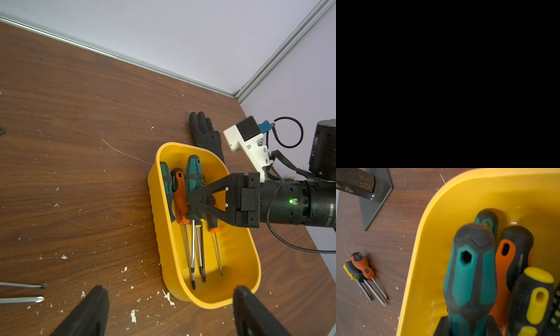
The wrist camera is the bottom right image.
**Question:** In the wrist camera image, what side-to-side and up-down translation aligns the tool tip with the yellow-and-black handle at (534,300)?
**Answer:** Right 1.6 in, up 0.9 in

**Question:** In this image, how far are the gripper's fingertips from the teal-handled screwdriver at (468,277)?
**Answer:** Roughly 1.9 in

